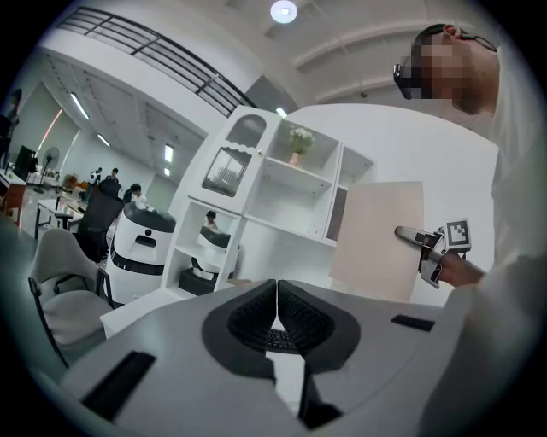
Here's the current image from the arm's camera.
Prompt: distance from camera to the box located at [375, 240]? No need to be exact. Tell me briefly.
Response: I'd say 30cm.

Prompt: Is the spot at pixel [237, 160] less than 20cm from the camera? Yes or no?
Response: No

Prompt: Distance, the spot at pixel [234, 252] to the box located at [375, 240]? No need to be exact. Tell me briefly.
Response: They're about 63cm apart.

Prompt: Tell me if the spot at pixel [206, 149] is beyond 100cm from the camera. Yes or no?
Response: Yes

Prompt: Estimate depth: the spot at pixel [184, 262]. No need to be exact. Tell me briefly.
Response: I'd say 65cm.

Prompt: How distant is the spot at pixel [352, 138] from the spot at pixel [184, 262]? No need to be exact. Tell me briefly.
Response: roughly 193cm

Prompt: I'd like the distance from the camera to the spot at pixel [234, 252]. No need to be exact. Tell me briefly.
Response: Maybe 67cm.

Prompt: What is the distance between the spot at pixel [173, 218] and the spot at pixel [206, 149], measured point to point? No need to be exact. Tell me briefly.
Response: ~125cm

